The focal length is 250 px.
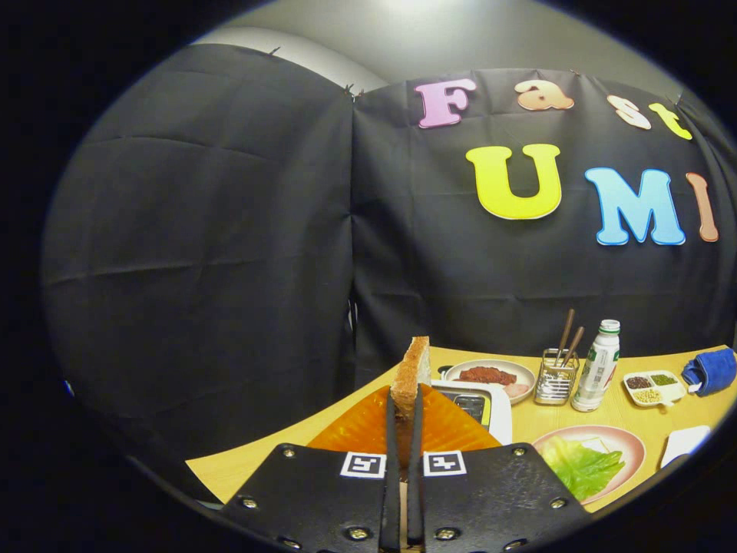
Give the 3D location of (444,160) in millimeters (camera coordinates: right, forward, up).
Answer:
(256, 795, 490)

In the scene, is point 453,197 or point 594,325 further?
point 453,197

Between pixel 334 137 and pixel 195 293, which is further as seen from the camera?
pixel 334 137

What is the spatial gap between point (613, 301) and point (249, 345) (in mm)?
1111

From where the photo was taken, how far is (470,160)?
29.29 inches

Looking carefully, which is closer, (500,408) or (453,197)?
(500,408)

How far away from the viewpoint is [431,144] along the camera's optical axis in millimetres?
819

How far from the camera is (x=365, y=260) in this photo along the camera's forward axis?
984mm

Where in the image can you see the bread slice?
[414,369]

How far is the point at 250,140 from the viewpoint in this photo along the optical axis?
62.8cm

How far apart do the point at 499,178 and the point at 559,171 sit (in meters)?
0.215

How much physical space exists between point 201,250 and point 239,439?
0.654 m

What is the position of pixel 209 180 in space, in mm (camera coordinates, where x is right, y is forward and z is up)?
(-460, 555, 306)

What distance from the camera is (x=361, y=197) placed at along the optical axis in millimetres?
979

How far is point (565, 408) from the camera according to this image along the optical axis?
304 millimetres

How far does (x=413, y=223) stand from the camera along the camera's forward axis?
86.6 cm

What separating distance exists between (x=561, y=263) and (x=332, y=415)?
2.523 ft

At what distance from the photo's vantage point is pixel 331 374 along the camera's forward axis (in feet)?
2.889
